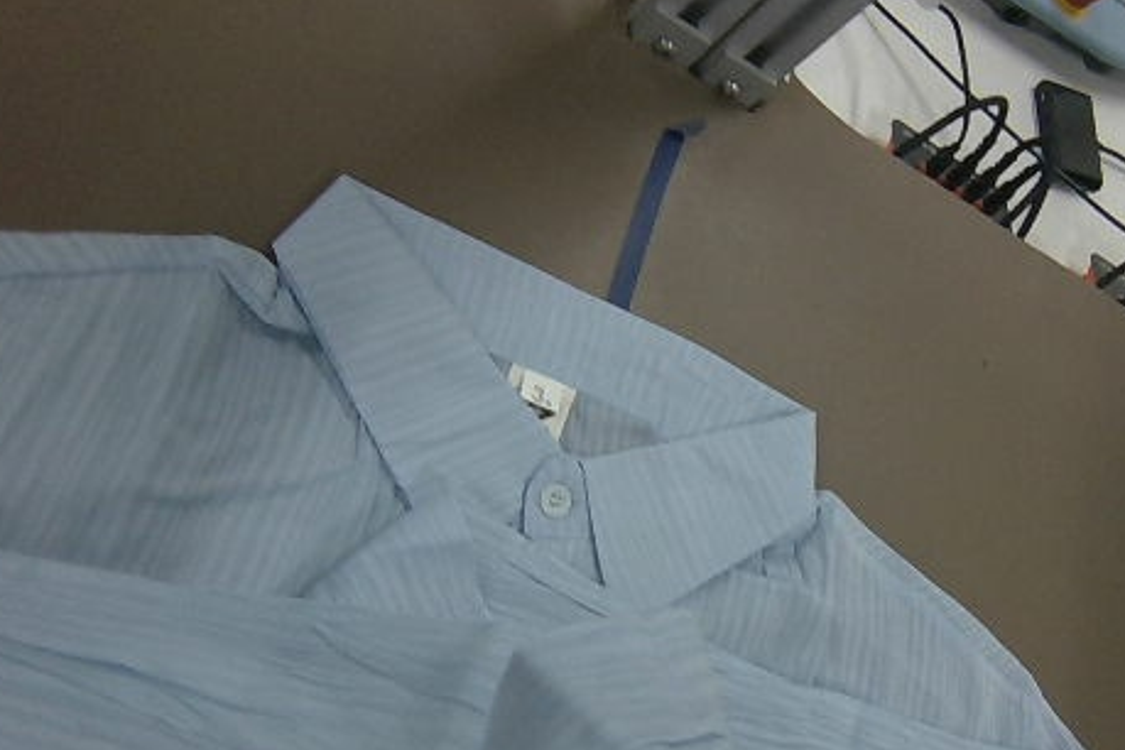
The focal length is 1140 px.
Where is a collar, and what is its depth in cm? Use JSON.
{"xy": [417, 305], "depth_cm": 38.4}
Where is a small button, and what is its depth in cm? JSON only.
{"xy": [552, 498], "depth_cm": 39.9}
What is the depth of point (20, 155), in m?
0.33
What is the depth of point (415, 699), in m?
0.35
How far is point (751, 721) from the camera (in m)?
0.42
